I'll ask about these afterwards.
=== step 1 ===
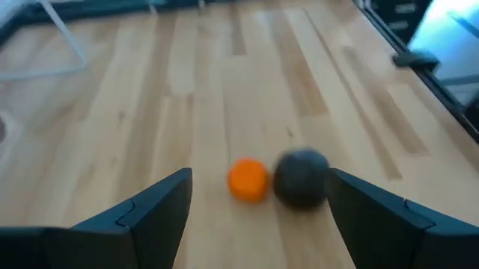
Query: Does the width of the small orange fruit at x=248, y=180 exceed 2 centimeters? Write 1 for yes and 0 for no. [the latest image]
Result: 1
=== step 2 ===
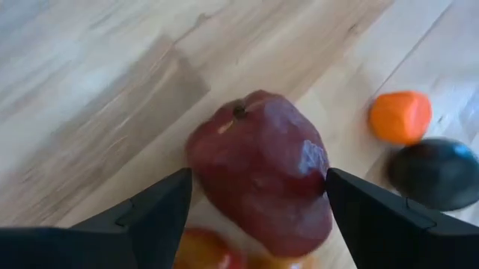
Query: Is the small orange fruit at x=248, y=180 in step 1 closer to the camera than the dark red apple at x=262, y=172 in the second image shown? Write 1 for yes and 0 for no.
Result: 0
